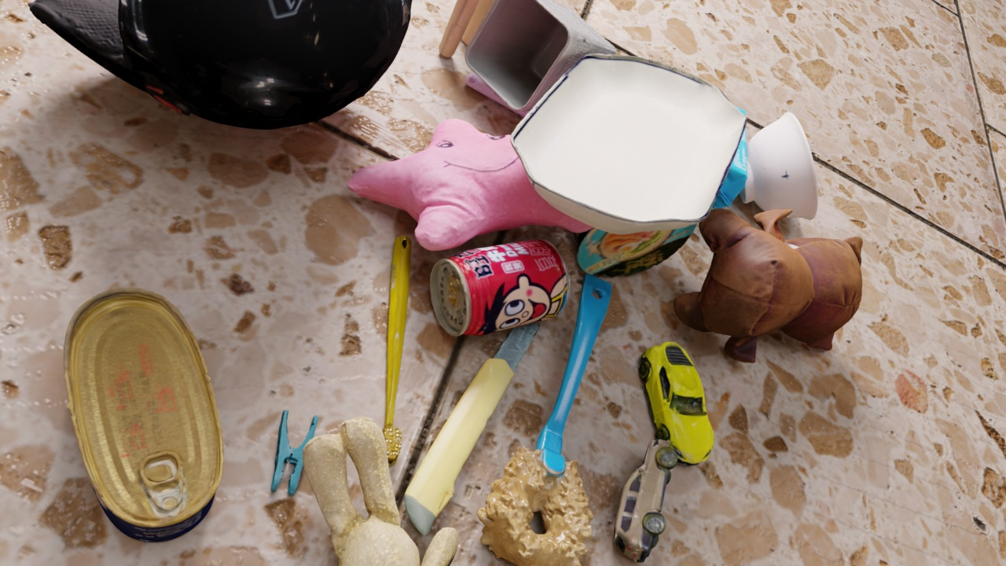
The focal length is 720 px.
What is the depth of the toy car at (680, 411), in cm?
60.2
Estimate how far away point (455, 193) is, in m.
0.571
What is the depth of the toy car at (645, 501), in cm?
53.5
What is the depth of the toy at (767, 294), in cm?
66.9
